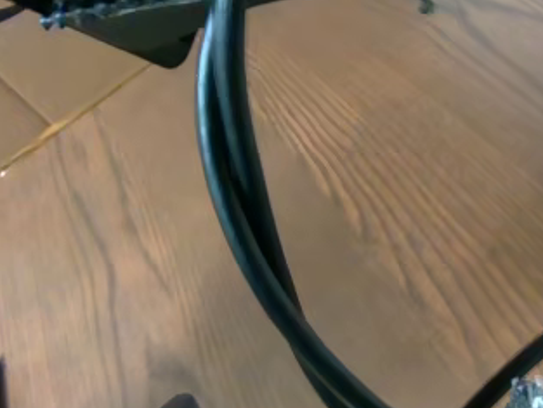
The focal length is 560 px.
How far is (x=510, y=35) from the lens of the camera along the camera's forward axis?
1.842 feet

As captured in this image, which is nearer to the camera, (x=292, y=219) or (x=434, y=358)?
(x=434, y=358)

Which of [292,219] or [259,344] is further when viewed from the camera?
[292,219]

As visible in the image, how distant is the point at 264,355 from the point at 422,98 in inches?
11.79

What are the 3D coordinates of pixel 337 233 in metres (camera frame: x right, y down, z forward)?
(0.061, 0.027, 0.511)

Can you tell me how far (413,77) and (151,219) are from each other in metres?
0.33

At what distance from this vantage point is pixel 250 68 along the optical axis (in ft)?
2.47

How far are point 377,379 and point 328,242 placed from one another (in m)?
0.14

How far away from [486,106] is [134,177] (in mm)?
427

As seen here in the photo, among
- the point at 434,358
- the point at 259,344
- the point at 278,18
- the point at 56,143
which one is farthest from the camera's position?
the point at 56,143

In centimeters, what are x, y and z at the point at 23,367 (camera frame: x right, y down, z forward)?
(-25.6, 17.0, 60.6)

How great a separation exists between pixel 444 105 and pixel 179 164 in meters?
0.32

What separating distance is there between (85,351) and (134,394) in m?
0.09

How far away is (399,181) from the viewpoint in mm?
513

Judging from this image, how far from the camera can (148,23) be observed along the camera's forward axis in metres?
0.11

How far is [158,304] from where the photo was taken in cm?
56.7

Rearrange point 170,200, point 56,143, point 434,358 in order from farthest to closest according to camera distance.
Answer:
point 56,143 > point 170,200 > point 434,358

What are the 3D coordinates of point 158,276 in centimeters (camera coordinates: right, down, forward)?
(-11.3, 7.5, 59.0)

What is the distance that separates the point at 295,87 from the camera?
679 mm

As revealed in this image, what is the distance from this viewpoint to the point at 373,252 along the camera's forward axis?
1.570 ft

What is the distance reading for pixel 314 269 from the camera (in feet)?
1.63

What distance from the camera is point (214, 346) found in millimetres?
500

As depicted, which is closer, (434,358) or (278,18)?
(434,358)
